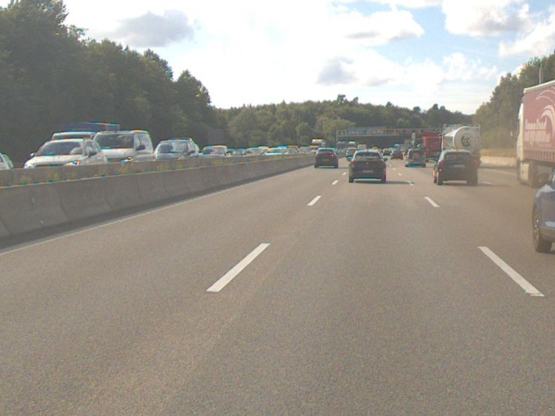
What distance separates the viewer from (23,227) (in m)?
18.9

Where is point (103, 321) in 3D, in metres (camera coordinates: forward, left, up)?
(9.84, 1.53, -0.96)

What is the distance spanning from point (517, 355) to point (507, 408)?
1.69 m

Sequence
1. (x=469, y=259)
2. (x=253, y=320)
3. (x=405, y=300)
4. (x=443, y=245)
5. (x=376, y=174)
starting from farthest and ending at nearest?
1. (x=376, y=174)
2. (x=443, y=245)
3. (x=469, y=259)
4. (x=405, y=300)
5. (x=253, y=320)

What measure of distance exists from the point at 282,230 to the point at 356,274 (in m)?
7.00

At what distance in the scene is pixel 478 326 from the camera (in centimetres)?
939

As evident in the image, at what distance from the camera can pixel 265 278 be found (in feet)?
42.0

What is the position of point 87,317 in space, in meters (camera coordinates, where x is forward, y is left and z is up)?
(10.00, 1.70, -0.94)

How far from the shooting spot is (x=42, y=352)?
8.34 metres

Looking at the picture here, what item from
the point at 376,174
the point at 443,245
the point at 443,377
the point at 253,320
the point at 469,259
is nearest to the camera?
the point at 443,377

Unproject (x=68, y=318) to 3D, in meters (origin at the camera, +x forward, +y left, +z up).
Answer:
(9.90, 1.84, -0.93)

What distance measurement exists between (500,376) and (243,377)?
175cm

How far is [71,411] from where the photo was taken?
256 inches

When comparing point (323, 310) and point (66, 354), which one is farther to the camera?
point (323, 310)

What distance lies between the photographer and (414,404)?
21.4ft

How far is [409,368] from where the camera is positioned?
749 centimetres

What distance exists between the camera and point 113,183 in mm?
26019

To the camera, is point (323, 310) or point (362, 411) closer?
point (362, 411)

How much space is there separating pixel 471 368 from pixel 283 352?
1.51 m

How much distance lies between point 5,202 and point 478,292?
975 centimetres

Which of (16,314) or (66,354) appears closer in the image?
(66,354)

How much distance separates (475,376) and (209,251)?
9317 millimetres

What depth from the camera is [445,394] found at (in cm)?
686
